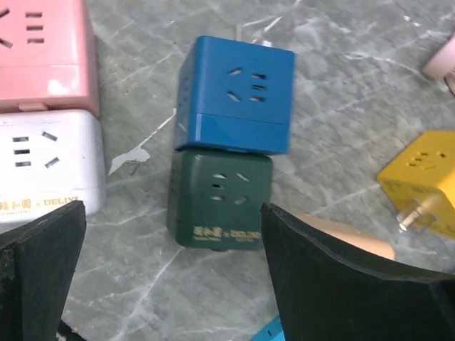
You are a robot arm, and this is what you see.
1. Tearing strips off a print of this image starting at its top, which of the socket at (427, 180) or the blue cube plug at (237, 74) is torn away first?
the blue cube plug
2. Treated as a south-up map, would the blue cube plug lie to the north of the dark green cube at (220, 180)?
no
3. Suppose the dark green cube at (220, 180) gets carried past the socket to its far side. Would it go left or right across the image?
right
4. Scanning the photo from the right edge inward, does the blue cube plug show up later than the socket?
yes
